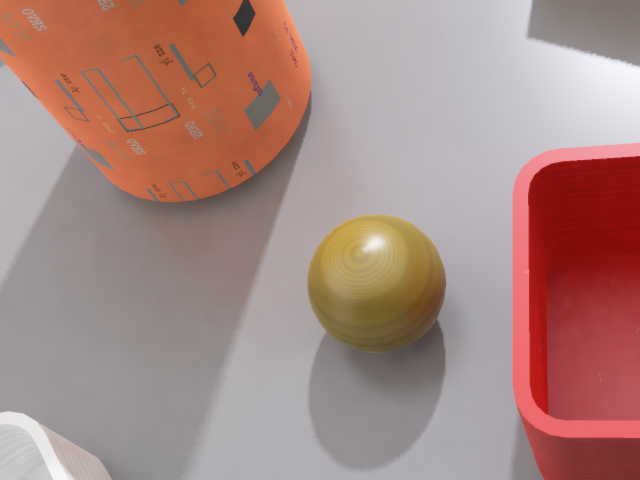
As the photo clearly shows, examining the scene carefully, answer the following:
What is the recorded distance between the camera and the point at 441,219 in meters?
0.33

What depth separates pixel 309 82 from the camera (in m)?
0.35

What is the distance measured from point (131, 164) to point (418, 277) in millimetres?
104

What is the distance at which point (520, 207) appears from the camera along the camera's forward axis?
25.5cm

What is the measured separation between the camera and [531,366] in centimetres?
24.1

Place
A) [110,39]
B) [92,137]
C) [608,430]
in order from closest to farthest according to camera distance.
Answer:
[608,430] → [110,39] → [92,137]

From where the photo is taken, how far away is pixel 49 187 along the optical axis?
0.37 meters

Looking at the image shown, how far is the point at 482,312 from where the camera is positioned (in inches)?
12.08

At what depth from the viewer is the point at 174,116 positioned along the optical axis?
307 mm

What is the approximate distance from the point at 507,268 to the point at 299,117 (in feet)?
0.29

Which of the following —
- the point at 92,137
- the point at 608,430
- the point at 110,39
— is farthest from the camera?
the point at 92,137

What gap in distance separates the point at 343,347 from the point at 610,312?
79 mm

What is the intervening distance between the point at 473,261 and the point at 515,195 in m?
0.06

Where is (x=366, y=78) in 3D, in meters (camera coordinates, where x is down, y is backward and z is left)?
(-0.056, -0.358, -0.016)

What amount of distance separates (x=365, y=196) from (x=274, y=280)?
4.0 centimetres

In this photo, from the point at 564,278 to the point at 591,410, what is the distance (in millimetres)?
40

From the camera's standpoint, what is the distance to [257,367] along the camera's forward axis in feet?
1.05

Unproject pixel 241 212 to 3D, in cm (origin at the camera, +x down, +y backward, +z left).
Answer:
(-0.9, -34.6, 2.6)

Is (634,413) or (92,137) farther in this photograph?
(92,137)

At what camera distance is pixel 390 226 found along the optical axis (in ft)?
0.94

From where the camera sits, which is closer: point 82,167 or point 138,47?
point 138,47

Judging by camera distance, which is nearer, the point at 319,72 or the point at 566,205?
the point at 566,205

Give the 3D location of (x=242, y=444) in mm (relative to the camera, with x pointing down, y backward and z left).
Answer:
(61, -309, 23)
